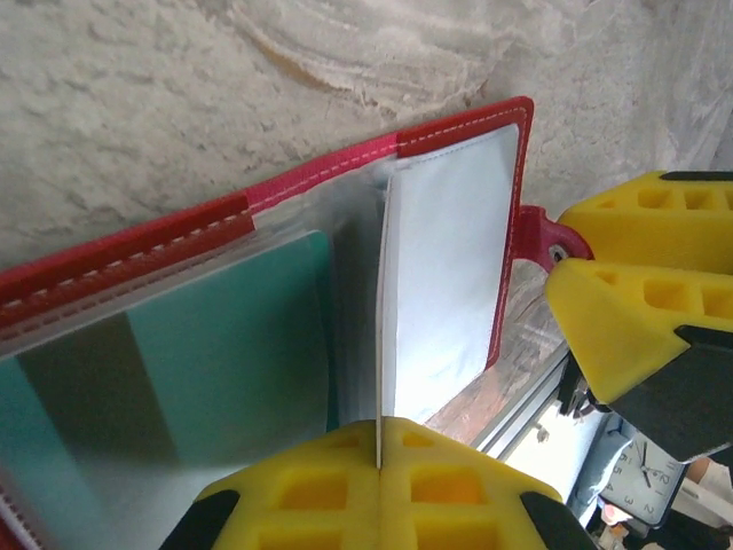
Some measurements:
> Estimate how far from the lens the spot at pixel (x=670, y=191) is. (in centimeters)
14.2cm
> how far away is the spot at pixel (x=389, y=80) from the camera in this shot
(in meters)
0.095m
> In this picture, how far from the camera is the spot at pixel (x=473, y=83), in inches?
4.6in
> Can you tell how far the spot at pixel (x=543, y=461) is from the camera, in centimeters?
40.0cm
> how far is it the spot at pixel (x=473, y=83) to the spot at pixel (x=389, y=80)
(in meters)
0.033m
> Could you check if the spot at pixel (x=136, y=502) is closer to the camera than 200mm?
yes
